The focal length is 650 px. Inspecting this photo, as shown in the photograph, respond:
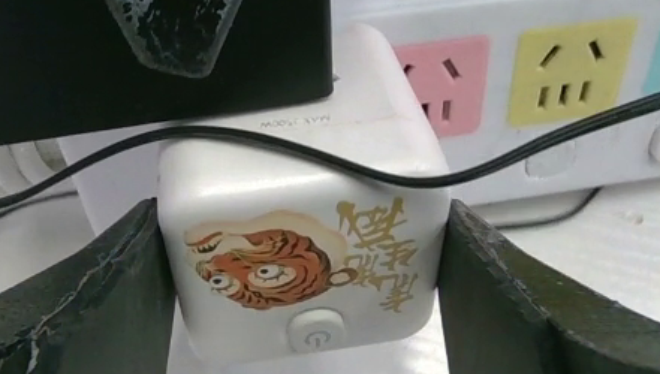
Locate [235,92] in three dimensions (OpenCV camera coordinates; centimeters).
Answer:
(-1.9, -1.9, 12.3)

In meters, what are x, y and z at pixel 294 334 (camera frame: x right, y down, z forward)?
(-0.008, 0.030, 0.137)

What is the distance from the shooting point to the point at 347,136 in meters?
0.122

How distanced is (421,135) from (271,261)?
0.122 feet

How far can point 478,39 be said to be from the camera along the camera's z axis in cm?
16.7

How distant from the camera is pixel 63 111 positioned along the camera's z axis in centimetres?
12.1

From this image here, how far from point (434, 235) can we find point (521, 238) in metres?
0.113

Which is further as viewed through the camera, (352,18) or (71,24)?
(352,18)

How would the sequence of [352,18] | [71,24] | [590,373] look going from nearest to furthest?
[590,373] → [71,24] → [352,18]

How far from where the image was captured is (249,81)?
12.2cm

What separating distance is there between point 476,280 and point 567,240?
5.36 inches

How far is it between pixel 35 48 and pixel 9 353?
0.067 m

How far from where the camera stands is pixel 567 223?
22.9 cm

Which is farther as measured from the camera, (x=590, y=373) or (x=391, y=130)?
(x=391, y=130)

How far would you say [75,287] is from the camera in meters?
0.090

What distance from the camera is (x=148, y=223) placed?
0.393 ft

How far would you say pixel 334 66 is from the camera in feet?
0.450

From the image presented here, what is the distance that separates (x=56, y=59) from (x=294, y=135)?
46 millimetres

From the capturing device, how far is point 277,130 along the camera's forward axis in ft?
0.404

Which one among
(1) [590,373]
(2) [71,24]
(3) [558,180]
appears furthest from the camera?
(3) [558,180]

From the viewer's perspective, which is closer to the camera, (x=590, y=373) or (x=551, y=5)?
(x=590, y=373)

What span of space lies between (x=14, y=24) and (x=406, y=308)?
95mm

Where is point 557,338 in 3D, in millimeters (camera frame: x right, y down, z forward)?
(25, 17, 73)
